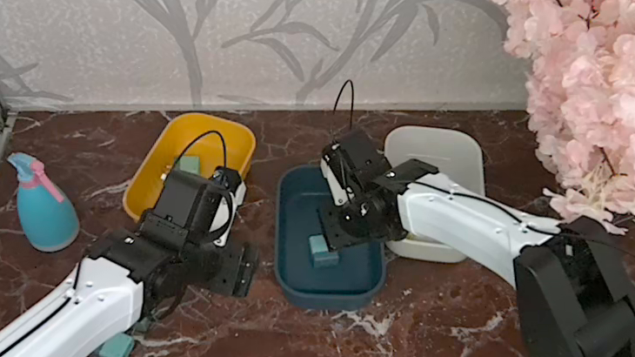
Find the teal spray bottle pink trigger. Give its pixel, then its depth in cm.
(50, 225), 100.6 cm
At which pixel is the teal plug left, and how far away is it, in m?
(118, 349), 0.904 m
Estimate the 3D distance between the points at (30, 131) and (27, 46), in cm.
16.0
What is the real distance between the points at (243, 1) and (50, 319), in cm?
72.1
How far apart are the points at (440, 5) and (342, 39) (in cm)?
17.9
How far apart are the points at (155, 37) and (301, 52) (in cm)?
26.6
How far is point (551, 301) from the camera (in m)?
0.54
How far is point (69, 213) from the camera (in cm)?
103.1
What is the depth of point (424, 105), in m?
1.27
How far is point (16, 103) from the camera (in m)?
1.25
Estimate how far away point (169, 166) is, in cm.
112.7
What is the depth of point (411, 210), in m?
0.70
